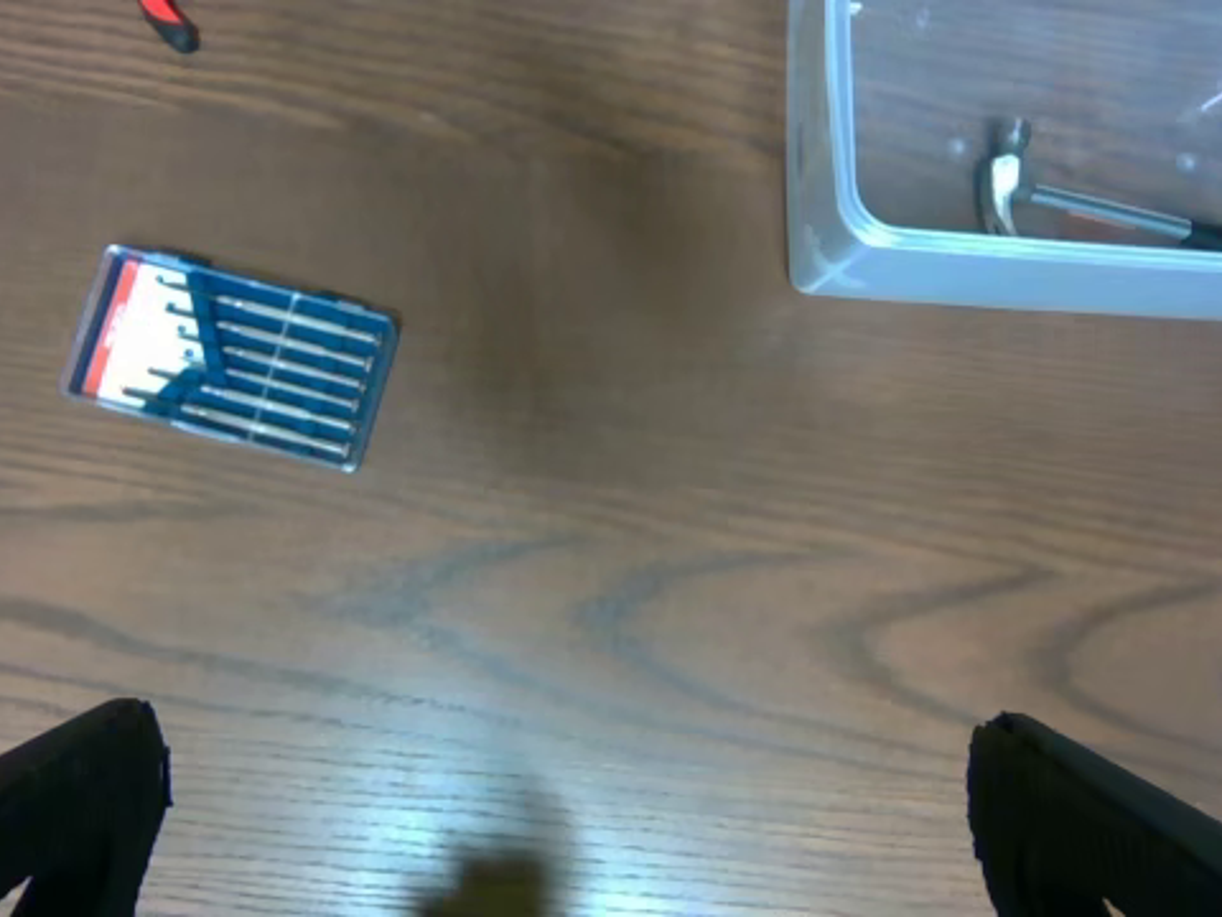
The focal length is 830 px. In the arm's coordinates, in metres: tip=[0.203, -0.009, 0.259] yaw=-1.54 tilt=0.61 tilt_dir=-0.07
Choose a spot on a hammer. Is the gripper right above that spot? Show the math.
Hammer: pixel (1009, 187)
Where the gripper would land: (525, 627)
Gap right in the image ≈ 0.227 m
Gap up in the image ≈ 0.208 m
Image right, in the arm's axes = (cos(yaw), sin(yaw)) = (cos(-1.54), sin(-1.54)) = (0.031, -1.000)
Image up, in the arm's axes = (-sin(yaw), cos(yaw)) = (1.000, 0.031)
Move = gap right × image right + gap up × image up = 0.227 × (0.031, -1.000) + 0.208 × (1.000, 0.031) = (0.215, -0.221) m
Goal = tip + move = (0.203, -0.009) + (0.215, -0.221) = (0.418, -0.230) m
Length of the move = √(0.215² + (-0.221)²) = 0.308 m
Lined up (within 0.02 m)? 0.308 ≥ 0.02, so no
